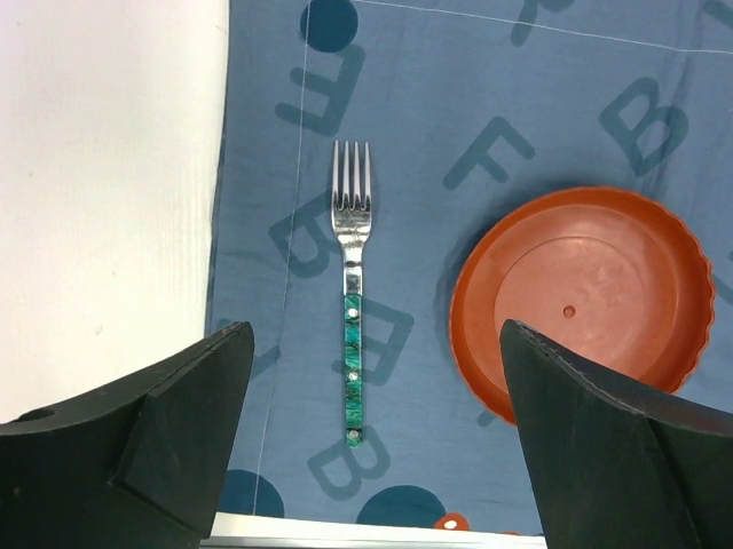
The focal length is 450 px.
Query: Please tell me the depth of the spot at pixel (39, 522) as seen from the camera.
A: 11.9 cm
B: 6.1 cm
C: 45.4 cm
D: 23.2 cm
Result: B
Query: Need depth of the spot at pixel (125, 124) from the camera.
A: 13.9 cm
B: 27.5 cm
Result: B
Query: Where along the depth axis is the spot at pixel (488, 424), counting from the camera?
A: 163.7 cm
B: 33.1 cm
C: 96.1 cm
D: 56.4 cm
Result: B
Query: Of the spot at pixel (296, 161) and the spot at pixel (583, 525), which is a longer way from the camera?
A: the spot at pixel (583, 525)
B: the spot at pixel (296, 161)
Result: B
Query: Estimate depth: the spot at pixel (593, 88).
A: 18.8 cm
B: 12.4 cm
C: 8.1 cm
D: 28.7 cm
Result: D
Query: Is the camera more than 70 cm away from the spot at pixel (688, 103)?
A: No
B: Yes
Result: A
